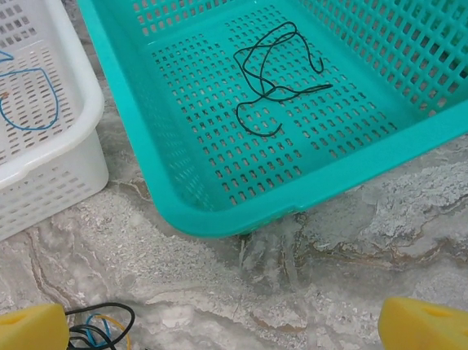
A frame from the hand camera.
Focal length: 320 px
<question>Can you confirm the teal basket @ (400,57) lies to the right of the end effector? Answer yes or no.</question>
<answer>Yes.</answer>
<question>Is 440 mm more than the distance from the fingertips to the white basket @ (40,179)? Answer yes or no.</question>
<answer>Yes.</answer>
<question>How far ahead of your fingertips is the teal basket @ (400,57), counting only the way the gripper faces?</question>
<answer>Estimated 0.234 m.</answer>
